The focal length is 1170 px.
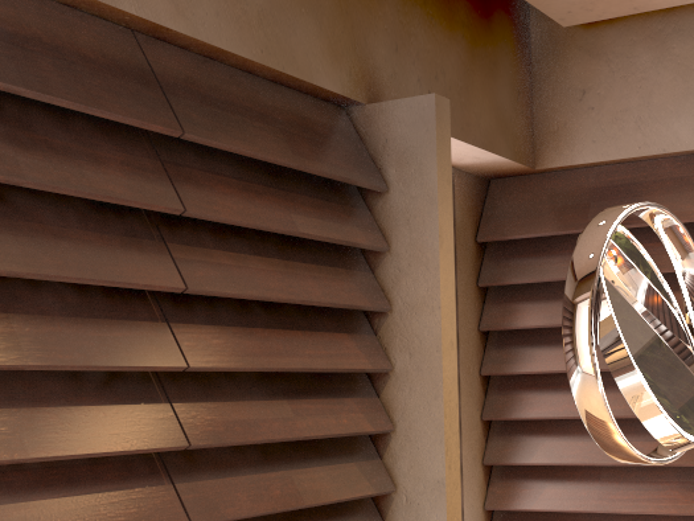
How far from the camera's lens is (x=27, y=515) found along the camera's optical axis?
244 cm

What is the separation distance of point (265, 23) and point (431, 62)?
3.28 ft

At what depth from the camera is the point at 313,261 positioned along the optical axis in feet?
11.4

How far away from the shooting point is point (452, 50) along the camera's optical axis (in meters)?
4.38

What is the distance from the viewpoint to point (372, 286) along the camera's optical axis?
368 centimetres

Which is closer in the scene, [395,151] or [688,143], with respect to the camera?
[395,151]

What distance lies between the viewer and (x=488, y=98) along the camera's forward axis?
4.61m

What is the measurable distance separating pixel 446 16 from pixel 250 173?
1.41 metres

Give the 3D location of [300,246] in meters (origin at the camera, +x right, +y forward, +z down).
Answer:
(-0.13, 3.47, -0.04)

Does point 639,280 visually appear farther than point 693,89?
No

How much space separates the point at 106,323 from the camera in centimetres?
271

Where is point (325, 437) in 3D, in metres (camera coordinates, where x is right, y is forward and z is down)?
(-0.06, 3.34, 0.51)

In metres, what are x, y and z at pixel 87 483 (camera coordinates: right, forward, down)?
(-0.58, 2.63, 0.50)

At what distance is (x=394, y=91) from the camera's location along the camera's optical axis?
3980 millimetres

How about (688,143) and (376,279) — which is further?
(688,143)

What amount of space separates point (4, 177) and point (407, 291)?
5.07 ft

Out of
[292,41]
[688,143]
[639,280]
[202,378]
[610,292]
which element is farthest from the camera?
[688,143]

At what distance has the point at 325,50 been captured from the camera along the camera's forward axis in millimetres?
3638

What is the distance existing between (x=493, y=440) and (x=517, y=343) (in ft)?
1.41

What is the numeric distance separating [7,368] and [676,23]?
3.24 m

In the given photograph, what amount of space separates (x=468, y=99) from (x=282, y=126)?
4.16 ft

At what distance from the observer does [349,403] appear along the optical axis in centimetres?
353

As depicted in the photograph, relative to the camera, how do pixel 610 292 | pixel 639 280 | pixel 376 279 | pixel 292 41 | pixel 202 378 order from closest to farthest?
pixel 610 292
pixel 639 280
pixel 202 378
pixel 292 41
pixel 376 279
